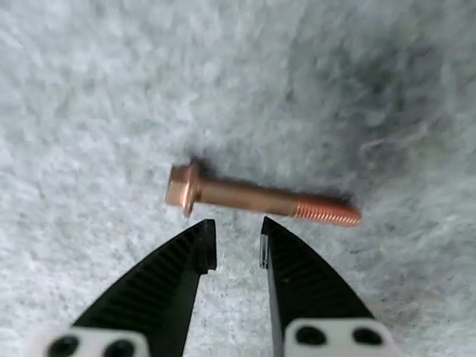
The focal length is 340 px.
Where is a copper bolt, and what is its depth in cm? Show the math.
Pixel: (260, 196)
Edges: (167, 186), (341, 198)
Apparent size = sqrt((341 - 167)^2 + (198 - 186)^2) = 174 px
True size: about 7.1 cm
Distance from the camera = focal length * true size / apparent size = 340 * 7.1 / 174 = 13.9 cm
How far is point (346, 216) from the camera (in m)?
0.138
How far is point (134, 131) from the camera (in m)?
0.117
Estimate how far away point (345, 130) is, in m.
0.121
